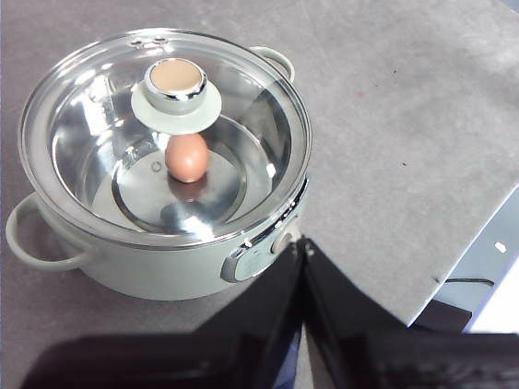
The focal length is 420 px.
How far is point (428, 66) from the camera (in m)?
0.698
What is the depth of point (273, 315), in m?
0.084
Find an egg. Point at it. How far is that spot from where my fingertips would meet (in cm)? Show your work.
Where the fingertips would meet: at (301, 252), depth ~ 13.3 cm
Egg: at (186, 157), depth ~ 43.8 cm
Forward = object depth - fingertip depth = 43.8 - 13.3 = 30.5 cm
Right of the fingertips ~ -12.0 cm
Down from the fingertips ~ -3.9 cm
Straight-line distance = sqrt(forward**2 + right**2 + down**2) = sqrt(30.5**2 + (-12.0)**2 + (-3.9)**2) = 33.0 cm
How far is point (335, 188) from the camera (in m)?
0.528
